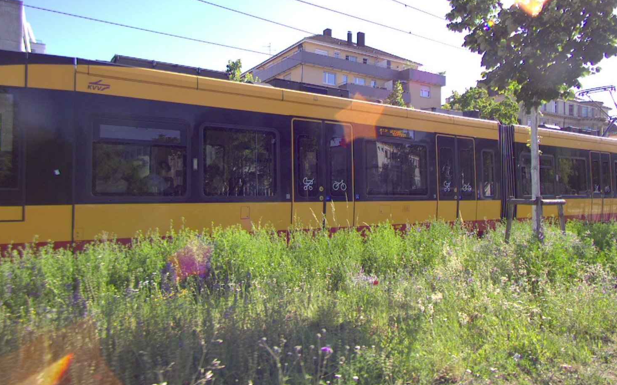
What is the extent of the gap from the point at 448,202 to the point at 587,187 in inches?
285

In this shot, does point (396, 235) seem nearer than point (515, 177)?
Yes

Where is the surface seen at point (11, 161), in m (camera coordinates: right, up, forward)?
(-4.03, 0.40, 5.46)

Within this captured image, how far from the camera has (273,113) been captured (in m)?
7.72

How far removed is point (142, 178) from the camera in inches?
252

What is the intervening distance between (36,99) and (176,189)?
2435mm

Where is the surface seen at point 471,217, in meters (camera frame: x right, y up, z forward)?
(4.29, -0.63, 11.01)

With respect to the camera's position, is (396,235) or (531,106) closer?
(531,106)

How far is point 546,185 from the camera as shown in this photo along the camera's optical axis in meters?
13.7

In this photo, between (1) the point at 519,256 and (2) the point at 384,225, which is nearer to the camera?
(1) the point at 519,256

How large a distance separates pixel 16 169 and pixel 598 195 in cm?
1716

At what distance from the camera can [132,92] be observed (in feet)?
20.7

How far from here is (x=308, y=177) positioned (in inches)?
331

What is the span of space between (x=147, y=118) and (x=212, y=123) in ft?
3.55

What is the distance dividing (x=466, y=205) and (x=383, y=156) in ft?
8.44

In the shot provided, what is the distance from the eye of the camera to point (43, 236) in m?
5.68

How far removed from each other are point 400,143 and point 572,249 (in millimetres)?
4263

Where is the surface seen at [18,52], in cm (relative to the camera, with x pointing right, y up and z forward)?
(-397, 184, 546)

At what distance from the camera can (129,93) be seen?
630cm

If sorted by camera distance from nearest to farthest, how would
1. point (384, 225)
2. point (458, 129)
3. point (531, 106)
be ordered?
point (531, 106) → point (384, 225) → point (458, 129)

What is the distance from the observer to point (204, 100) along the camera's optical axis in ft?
22.8

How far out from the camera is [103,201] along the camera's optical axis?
616 centimetres

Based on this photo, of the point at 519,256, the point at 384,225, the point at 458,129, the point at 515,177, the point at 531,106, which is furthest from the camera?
the point at 515,177
